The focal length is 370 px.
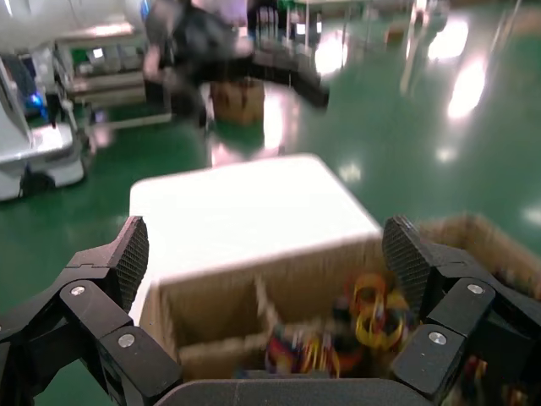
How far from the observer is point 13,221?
227.2cm

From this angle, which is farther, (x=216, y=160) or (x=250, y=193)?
(x=216, y=160)

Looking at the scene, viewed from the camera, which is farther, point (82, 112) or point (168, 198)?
point (82, 112)

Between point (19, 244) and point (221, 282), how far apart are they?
223.0 cm

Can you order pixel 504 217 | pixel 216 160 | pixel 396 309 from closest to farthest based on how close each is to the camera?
1. pixel 396 309
2. pixel 504 217
3. pixel 216 160

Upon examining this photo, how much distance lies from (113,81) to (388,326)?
3425 millimetres

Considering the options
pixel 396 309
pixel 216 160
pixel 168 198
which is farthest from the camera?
pixel 216 160

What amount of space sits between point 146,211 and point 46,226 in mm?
1641

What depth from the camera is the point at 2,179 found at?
92.49 inches

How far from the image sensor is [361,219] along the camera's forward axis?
3.169ft

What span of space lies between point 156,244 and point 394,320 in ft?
2.23

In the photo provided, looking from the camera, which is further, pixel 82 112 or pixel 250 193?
pixel 82 112

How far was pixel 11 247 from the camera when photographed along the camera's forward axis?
2057 mm

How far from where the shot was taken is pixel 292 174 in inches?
44.80

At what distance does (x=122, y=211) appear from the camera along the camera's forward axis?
7.692ft

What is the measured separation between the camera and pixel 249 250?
869 millimetres

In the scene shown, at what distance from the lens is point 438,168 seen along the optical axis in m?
2.61

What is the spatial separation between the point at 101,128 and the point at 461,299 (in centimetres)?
382.3

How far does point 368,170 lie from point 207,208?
6.089ft

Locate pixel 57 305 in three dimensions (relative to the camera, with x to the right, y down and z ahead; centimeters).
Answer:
(-5.8, 2.8, 9.5)

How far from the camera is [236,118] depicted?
11.536ft

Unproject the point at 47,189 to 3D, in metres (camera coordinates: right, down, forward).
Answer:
(-1.603, -0.101, 2.517)

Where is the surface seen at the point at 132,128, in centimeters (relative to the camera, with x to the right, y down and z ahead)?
(-130.5, -70.6, 338.0)
